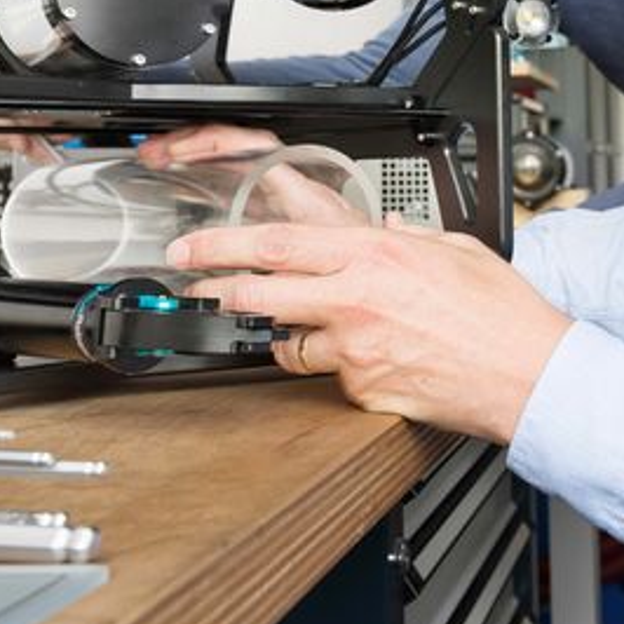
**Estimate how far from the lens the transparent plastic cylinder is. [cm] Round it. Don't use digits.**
One hundred eight centimetres

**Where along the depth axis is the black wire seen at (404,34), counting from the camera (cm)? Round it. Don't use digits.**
One hundred fifteen centimetres

